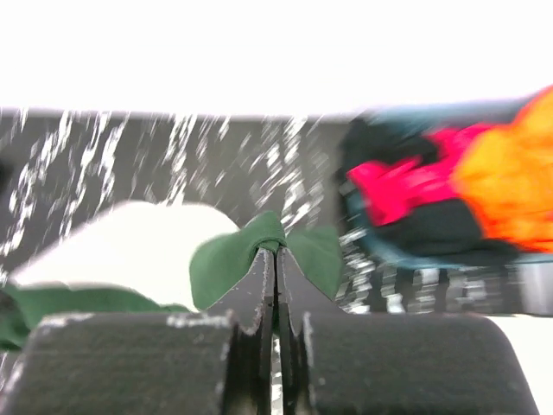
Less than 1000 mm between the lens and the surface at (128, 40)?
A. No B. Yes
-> B. Yes
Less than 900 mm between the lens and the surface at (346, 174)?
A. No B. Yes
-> B. Yes
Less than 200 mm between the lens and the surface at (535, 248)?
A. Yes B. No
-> B. No
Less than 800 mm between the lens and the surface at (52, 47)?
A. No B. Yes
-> B. Yes
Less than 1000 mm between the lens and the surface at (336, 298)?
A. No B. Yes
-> B. Yes
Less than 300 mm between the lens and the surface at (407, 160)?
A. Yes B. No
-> B. No
